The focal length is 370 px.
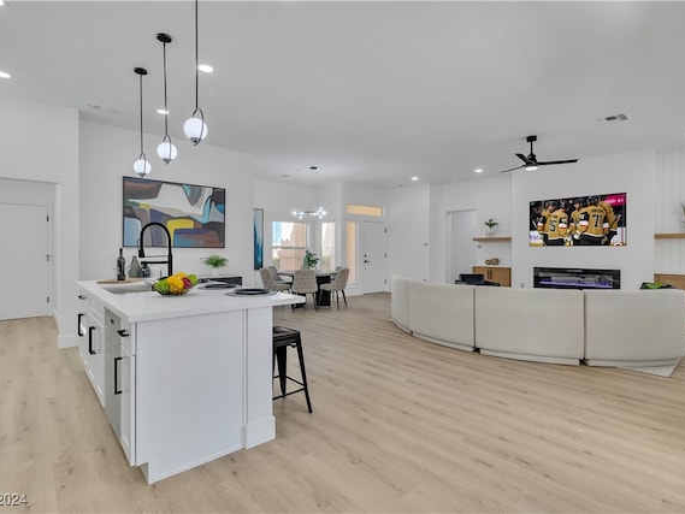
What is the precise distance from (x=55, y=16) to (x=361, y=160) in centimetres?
508

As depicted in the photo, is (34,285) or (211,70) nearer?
(211,70)

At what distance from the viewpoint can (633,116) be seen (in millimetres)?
4785

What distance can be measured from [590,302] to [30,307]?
27.8ft

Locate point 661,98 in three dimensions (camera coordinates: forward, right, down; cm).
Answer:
(423, 364, -181)

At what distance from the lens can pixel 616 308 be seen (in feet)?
12.5

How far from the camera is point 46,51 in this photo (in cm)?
333

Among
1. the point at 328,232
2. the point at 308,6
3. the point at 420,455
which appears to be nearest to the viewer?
the point at 420,455

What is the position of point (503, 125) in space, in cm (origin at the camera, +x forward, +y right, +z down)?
(518, 225, -183)

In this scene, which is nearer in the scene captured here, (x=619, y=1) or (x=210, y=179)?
(x=619, y=1)

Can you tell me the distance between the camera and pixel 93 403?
301 cm

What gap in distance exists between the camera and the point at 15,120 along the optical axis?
4.32 metres

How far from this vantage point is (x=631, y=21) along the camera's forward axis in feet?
9.25

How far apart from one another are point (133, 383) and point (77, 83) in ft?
11.9

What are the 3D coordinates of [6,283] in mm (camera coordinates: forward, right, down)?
(6315, -5655, 447)

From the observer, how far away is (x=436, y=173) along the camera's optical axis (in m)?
8.50

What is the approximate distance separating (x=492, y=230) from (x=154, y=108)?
7.42m

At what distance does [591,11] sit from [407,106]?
6.83 ft

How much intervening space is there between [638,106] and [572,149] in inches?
77.5

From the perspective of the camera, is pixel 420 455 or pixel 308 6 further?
pixel 308 6

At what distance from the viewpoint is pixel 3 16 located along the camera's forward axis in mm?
2844

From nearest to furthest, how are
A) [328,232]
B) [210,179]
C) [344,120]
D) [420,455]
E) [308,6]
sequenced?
[420,455] < [308,6] < [344,120] < [210,179] < [328,232]

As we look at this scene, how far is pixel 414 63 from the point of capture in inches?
136
